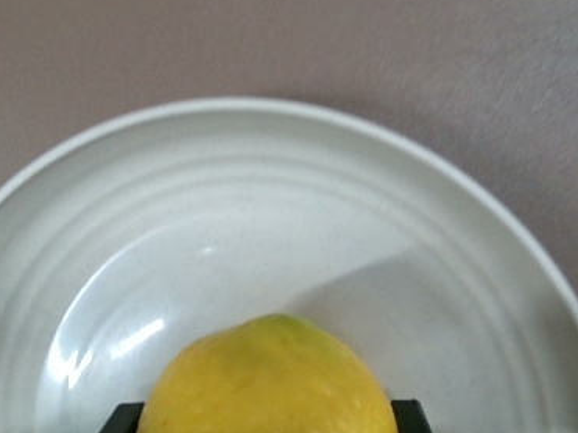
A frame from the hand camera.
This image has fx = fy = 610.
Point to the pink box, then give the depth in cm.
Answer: There isn't a pink box in this view.
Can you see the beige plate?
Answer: yes
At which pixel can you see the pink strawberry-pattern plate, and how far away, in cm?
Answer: I can't tell, because I don't see any pink strawberry-pattern plate.
